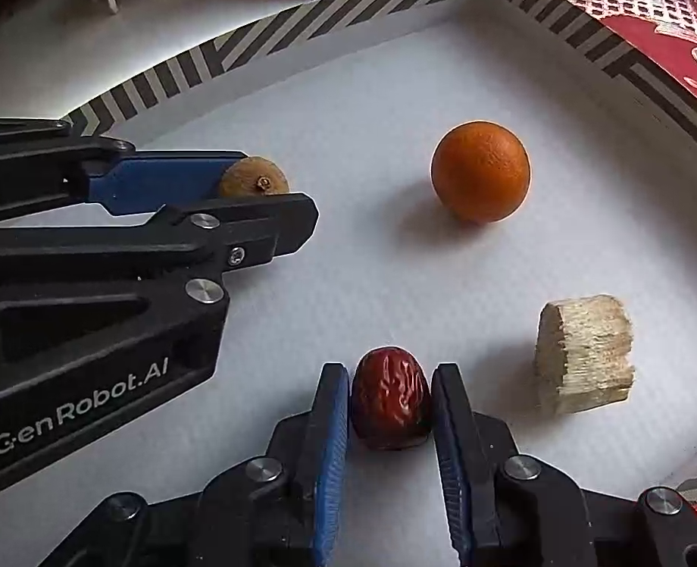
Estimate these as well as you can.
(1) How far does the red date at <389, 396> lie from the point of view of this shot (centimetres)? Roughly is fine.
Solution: 11 centimetres or so.
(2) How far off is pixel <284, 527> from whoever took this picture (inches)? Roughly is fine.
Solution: 3 inches, roughly.
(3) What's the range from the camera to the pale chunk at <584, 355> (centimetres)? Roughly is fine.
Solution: Close to 10 centimetres.
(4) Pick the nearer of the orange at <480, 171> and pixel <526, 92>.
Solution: Pretty sure it's the orange at <480, 171>.
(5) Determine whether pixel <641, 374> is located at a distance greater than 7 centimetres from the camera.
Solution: Yes
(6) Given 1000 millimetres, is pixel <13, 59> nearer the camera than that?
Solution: No
